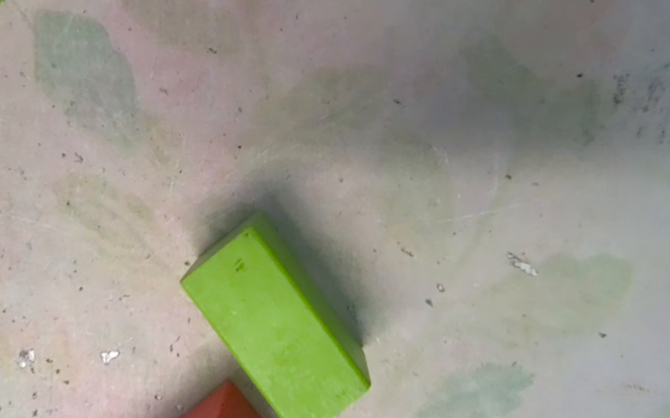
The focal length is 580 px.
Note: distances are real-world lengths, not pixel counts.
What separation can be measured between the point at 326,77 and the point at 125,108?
7.1cm

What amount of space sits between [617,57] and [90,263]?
0.193 meters

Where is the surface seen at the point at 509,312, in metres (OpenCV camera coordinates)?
(0.059, 0.033, 0.216)

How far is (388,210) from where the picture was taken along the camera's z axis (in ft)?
0.680

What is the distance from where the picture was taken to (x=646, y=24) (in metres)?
0.204

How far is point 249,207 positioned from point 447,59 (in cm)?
8.2

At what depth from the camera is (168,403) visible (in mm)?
212

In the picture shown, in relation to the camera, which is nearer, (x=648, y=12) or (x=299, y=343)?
(x=299, y=343)

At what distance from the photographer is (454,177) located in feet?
0.680

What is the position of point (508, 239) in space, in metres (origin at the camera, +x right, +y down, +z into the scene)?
(0.058, 0.010, 0.212)

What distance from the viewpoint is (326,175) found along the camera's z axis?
204 millimetres

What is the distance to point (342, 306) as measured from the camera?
211 mm

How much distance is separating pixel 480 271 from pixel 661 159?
0.068m

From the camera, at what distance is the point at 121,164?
0.197 metres

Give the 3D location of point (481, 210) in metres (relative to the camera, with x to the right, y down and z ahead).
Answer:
(0.048, 0.000, 0.210)

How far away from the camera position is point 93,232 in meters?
0.200

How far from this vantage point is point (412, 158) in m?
0.205

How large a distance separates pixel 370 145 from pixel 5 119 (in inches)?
5.12

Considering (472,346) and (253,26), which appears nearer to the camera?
(253,26)

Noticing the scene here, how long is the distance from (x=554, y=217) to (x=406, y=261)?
0.051 meters

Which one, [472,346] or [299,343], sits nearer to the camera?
[299,343]
